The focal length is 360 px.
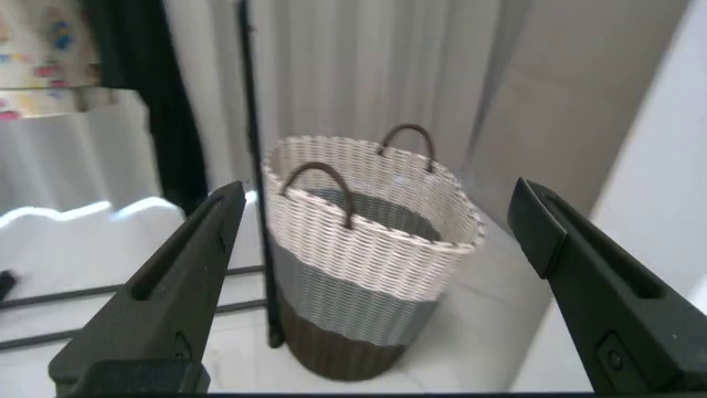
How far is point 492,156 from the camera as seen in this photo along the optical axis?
1556 millimetres

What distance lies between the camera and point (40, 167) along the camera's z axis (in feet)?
4.191

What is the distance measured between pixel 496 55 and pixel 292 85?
86.1cm

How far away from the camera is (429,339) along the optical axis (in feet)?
3.124

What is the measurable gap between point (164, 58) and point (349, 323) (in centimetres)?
61.8

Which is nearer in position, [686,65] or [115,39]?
[686,65]

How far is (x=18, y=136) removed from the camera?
122.8 cm

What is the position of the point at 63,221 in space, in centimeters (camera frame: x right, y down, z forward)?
(-102.2, 8.2, 124.7)

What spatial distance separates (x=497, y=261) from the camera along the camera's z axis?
4.098 ft

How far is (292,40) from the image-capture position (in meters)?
1.248

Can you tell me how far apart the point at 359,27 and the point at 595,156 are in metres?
0.903

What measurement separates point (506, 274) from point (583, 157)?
450 millimetres

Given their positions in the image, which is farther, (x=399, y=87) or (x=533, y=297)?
(x=399, y=87)

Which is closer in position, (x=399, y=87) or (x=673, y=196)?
(x=673, y=196)

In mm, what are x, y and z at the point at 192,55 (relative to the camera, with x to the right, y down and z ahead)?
(-527, -468, 1169)

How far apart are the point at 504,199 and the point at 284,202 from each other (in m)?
1.112

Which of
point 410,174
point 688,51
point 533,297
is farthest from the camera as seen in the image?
point 533,297

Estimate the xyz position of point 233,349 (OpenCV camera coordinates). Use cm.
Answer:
(-29.3, 37.1, 87.3)

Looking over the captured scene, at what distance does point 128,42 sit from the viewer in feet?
2.128

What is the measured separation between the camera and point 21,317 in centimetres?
90.5

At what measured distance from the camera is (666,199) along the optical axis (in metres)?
0.359

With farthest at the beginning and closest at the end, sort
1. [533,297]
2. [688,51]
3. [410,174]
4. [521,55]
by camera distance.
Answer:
1. [521,55]
2. [533,297]
3. [410,174]
4. [688,51]

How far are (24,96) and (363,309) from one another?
0.642 m
